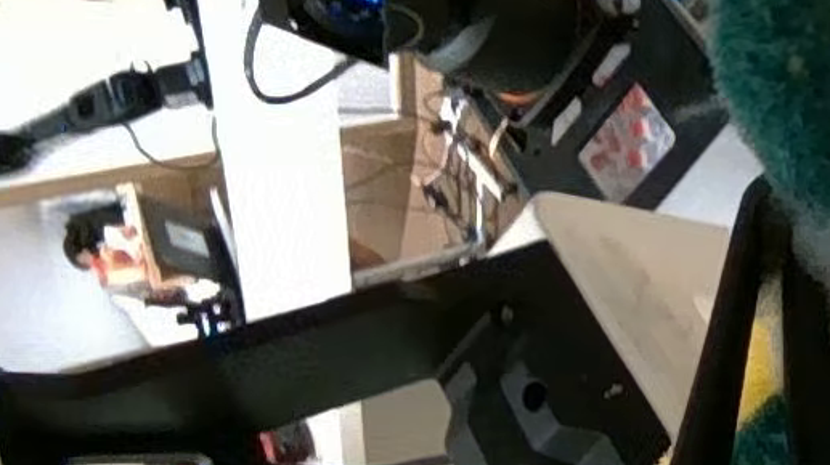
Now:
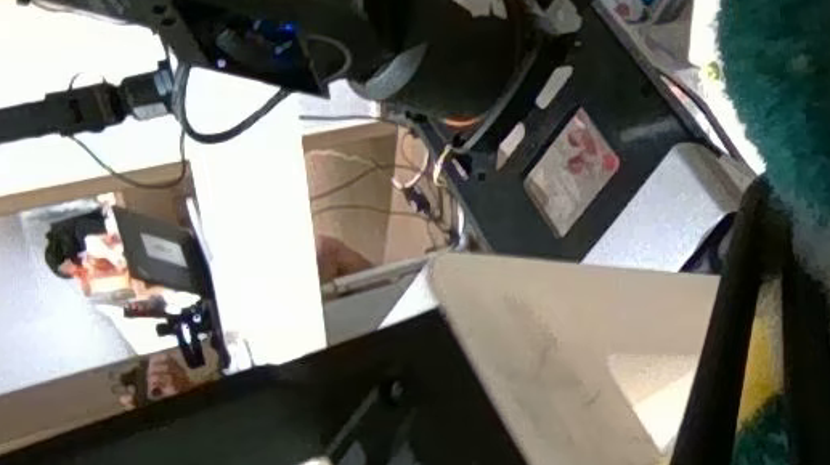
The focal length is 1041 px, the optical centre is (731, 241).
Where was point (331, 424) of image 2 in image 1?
[444, 345]
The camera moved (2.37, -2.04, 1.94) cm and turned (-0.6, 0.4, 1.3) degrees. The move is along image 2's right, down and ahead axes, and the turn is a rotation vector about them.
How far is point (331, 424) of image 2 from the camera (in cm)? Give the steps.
In image 1: (444, 345)
Lens distortion: small
Corrected for the turn = (444, 345) rotated by (0.6, -0.4, -1.3) degrees = (439, 341)
Shift in x = 439 − 331 = 108 px
Pixels from centre = 439 − 731 = -292 px
Depth = (focal length × move right − pixels from centre × move ahead) / shift = (1041 × 2.37 − (-292) × 1.94) / 108 = (2467.17 − (-566.48)) / 108 = 3033.65 / 108 = 28.1 cm
